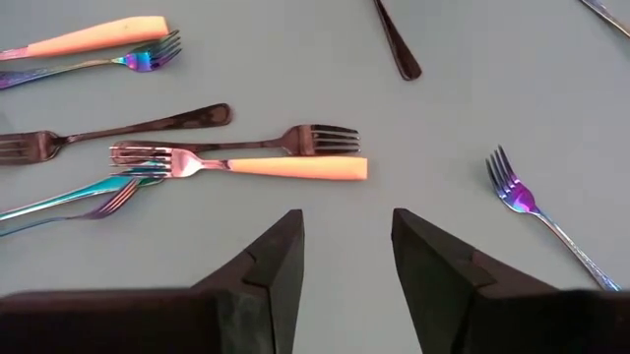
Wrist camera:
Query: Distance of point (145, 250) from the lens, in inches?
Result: Somewhere near 10.1 in.
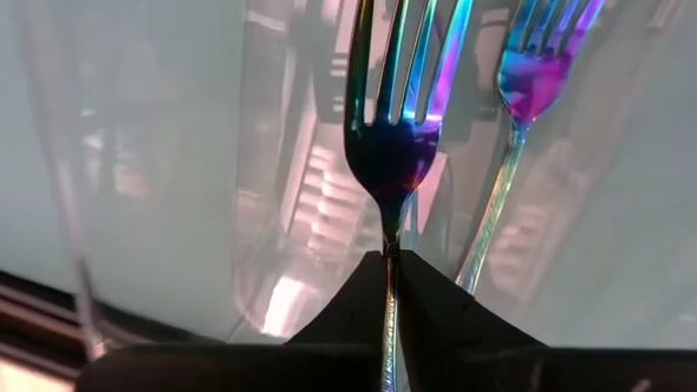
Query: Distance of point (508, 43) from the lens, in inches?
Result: Somewhere near 5.2 in.
